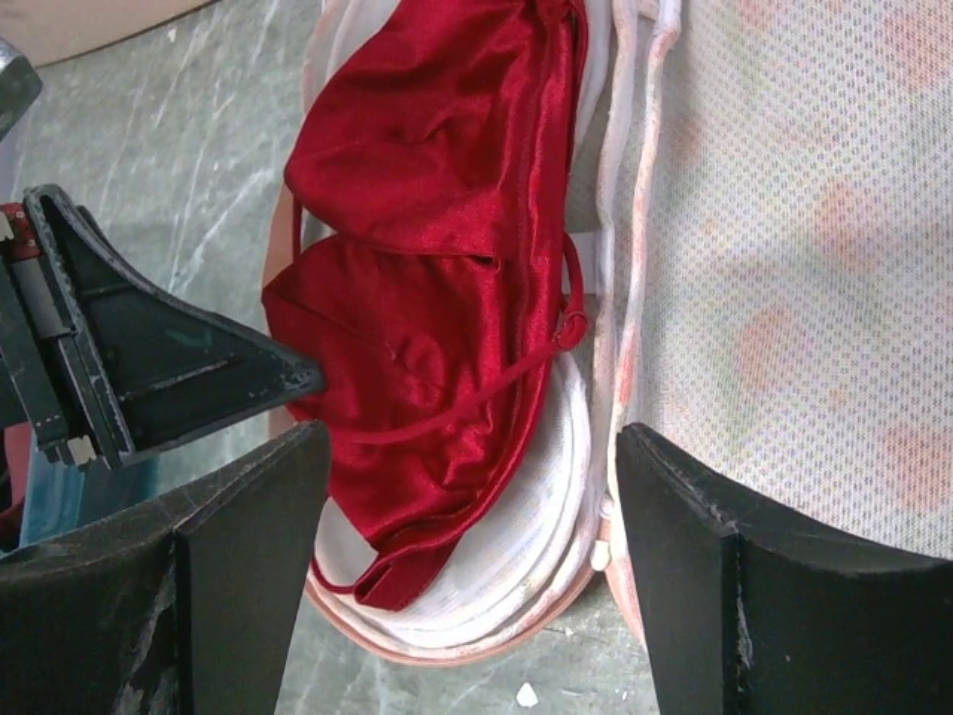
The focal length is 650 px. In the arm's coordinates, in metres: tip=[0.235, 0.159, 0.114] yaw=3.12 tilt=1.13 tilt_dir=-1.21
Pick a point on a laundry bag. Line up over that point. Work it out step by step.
Laundry bag: pixel (834, 212)
Going straight down, the gripper lands at: (660, 435)
Error right in the image ≈ 0.061 m
Error up in the image ≈ 0.069 m
Image right, in the arm's axes = (cos(yaw), sin(yaw)) = (cos(3.12), sin(3.12)) = (-1.000, 0.022)
Image up, in the arm's axes = (-sin(yaw), cos(yaw)) = (-0.022, -1.000)
Move = error right × image right + error up × image up = 0.061 × (-1.000, 0.022) + 0.069 × (-0.022, -1.000) = (-0.063, -0.068) m
New position = tip + move = (0.235, 0.159) + (-0.063, -0.068) = (0.172, 0.091) m
Length of the move = √((-0.063)² + (-0.068)²) = 0.093 m
Already lined up (within 0.02 m)? 0.093 ≥ 0.02, so no
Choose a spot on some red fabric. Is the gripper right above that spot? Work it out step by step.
Red fabric: pixel (417, 301)
Going straight down, the gripper lands at: (660, 435)
Error right in the image ≈ -0.084 m
Error up in the image ≈ 0.052 m
Image right, in the arm's axes = (cos(yaw), sin(yaw)) = (cos(3.12), sin(3.12)) = (-1.000, 0.022)
Image up, in the arm's axes = (-sin(yaw), cos(yaw)) = (-0.022, -1.000)
Move = error right × image right + error up × image up = -0.084 × (-1.000, 0.022) + 0.052 × (-0.022, -1.000) = (0.083, -0.054) m
New position = tip + move = (0.235, 0.159) + (0.083, -0.054) = (0.318, 0.105) m
Length of the move = √(0.083² + (-0.054)²) = 0.099 m
Lined up (within 0.02 m)? 0.099 ≥ 0.02, so no
